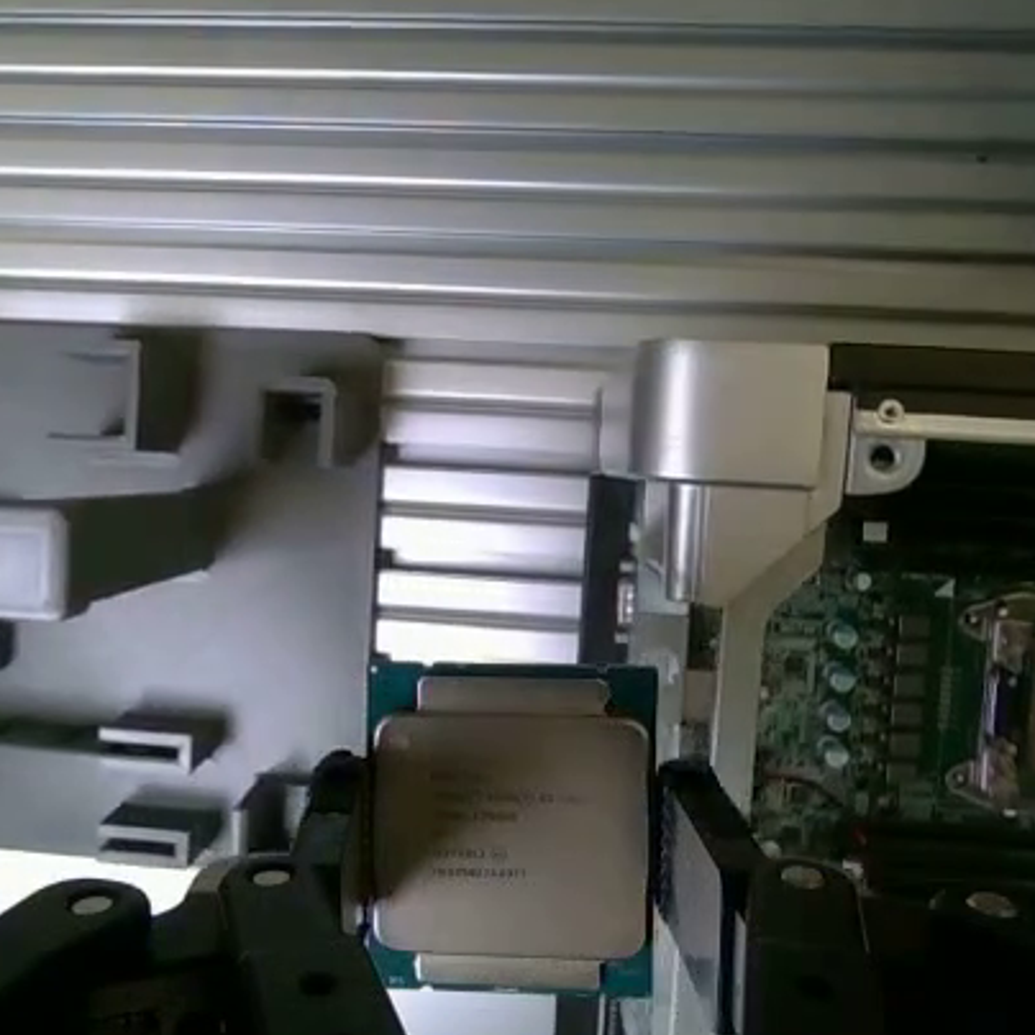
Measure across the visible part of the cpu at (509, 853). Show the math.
True size ≈ 4.4 cm
Endpoints: (507, 990), (513, 668)
Apparent size = √((513 − 507)² + (990 − 668)²) = 322 px
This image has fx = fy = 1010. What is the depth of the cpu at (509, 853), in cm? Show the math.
Distance = focal length × true size / apparent size = 1010 × 4.4 / 322 = 13.8 cm
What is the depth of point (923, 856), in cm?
34.7
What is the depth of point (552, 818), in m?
0.138
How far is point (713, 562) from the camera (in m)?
0.208
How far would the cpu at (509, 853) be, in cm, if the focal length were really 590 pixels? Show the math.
Distance = focal length × true size / apparent size = 590 × 4.4 / 322 = 8.1 cm
